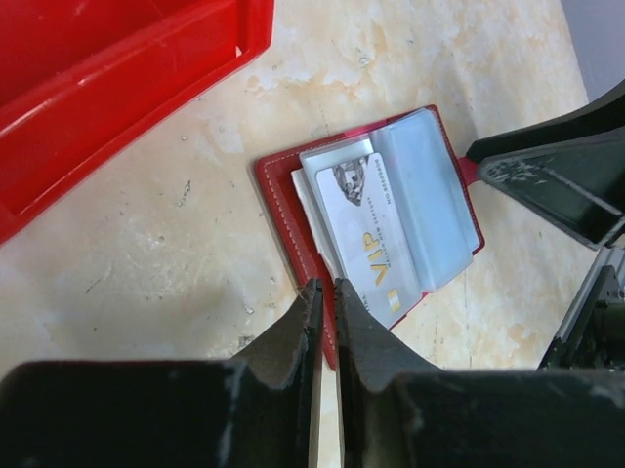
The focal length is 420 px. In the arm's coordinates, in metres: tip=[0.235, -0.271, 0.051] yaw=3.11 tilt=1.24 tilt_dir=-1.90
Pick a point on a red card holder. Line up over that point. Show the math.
Red card holder: at (276, 166)
Spot straight below the gripper: (269, 298)
Error right in the picture ~ -0.003 m
Error up in the picture ~ 0.057 m
Picture right, in the arm's axes = (cos(yaw), sin(yaw)) = (cos(3.11), sin(3.11)) = (-1.000, 0.032)
Picture up, in the arm's axes = (-sin(yaw), cos(yaw)) = (-0.032, -1.000)
Move = error right * picture right + error up * picture up = -0.003 * (-1.000, 0.032) + 0.057 * (-0.032, -1.000) = (0.001, -0.057) m
Target = tip + move = (0.235, -0.271) + (0.001, -0.057) = (0.236, -0.328) m
Length of the move = sqrt(0.001**2 + (-0.057)**2) = 0.057 m
Lined up before the move (within 0.02 m)? 0.057 >= 0.02, so no
